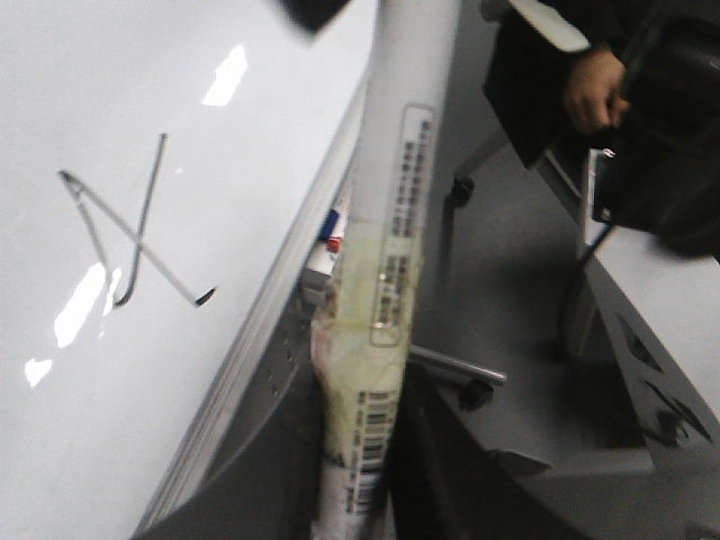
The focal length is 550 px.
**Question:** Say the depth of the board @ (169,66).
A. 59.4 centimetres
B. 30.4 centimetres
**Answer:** B

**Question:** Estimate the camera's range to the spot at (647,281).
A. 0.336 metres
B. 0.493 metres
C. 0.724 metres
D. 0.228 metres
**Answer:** B

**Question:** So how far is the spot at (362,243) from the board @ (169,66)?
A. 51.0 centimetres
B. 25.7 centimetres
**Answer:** B

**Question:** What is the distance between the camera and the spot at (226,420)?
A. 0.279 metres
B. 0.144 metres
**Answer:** A

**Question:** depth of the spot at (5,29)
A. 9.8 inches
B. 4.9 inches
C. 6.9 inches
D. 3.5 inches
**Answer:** A

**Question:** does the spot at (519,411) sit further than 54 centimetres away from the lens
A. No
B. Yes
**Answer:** B

